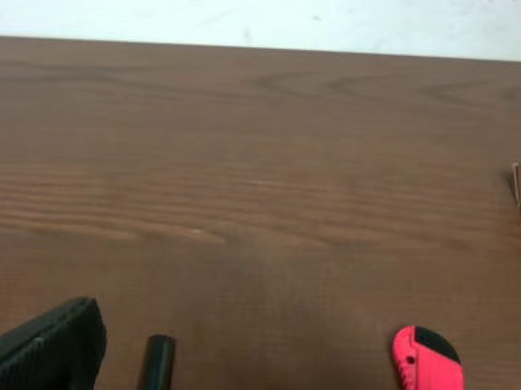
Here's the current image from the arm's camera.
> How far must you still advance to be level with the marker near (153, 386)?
Roughly 8.2 cm ahead of the tips.
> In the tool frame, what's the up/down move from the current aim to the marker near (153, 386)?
Around 12.6 cm down, I think.
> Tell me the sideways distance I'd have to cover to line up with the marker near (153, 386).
Roughly 7.7 cm to the left.
